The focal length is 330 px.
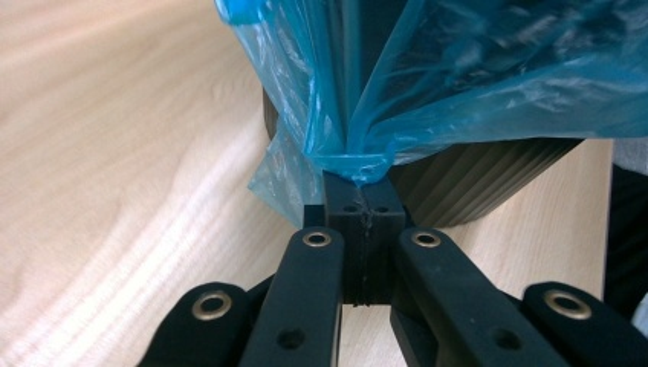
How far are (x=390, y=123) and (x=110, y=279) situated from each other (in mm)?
148

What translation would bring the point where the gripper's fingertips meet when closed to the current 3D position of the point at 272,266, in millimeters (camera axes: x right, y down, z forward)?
(-36, 37, 59)

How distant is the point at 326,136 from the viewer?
99mm

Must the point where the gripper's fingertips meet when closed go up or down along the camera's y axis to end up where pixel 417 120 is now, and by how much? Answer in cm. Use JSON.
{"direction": "up", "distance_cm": 2.6}

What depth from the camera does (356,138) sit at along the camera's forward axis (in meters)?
0.10

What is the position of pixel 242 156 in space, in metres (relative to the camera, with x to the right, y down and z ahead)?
(-0.051, -0.016, 0.209)

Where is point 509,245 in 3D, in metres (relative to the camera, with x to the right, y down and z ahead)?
(0.115, 0.038, 0.201)

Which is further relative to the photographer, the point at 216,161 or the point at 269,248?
the point at 216,161

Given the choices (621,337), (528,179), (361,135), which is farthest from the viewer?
(528,179)

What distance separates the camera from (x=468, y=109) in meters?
0.11

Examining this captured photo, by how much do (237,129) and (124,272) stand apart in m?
0.11

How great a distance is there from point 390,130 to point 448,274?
0.152ft

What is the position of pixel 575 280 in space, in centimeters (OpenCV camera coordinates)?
(14.8, 5.7, 19.1)

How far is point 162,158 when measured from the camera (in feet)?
0.66

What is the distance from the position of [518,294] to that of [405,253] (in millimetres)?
150

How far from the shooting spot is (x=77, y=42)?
0.25 meters

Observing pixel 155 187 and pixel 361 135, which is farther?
pixel 155 187

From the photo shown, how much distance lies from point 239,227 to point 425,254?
0.13 m

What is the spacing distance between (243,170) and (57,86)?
14.3 centimetres

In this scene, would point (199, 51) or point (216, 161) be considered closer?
point (216, 161)

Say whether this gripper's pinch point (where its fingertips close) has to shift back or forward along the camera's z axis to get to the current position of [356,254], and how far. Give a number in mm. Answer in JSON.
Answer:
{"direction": "back", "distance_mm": 27}

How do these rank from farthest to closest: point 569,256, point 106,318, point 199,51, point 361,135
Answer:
point 199,51, point 569,256, point 106,318, point 361,135

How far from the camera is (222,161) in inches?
8.08

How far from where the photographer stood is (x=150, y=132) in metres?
0.21

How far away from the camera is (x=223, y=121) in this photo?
225 millimetres

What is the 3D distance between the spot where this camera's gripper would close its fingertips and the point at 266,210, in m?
0.09

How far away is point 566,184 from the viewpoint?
239 millimetres
